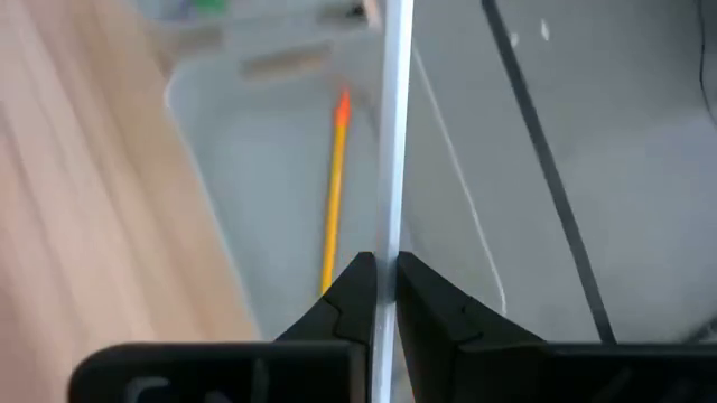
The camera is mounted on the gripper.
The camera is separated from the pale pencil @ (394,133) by ninety-nine millimetres.
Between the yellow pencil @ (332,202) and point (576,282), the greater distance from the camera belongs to point (576,282).
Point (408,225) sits two hundred seventy-eight millimetres from the camera.
